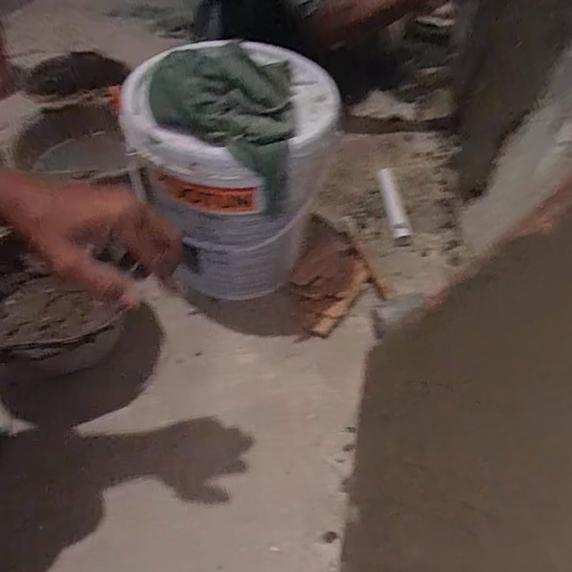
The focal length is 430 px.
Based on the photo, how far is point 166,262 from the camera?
2.482 feet

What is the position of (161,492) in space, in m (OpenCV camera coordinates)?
(-0.177, 0.295, 0.610)

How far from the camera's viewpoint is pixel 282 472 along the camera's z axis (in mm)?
630

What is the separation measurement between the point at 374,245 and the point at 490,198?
238 mm

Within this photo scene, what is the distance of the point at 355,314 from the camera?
807mm

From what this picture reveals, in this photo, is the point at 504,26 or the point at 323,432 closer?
the point at 323,432

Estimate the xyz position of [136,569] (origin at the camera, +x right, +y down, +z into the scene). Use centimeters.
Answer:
(-19.1, 36.1, 54.4)

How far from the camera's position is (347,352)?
748 millimetres

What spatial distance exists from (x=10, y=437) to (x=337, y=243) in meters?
0.667

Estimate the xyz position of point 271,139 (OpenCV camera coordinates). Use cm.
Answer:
(-1.9, -19.2, 55.9)

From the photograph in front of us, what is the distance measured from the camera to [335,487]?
0.615m

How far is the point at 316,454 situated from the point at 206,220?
39.3 centimetres

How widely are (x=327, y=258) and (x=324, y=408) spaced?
311mm

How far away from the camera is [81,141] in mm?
991

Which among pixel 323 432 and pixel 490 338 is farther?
pixel 323 432

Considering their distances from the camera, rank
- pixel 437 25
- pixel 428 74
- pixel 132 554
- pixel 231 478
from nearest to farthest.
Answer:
pixel 132 554
pixel 231 478
pixel 437 25
pixel 428 74

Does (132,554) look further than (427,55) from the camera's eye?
No

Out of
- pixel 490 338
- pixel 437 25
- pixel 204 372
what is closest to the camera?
pixel 490 338

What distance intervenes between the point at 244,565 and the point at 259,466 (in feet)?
0.411

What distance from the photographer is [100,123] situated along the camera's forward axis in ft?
3.014

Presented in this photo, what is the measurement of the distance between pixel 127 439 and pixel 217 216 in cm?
36.7

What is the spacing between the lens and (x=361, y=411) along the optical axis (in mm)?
671

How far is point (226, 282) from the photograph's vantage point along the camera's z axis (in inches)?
30.82
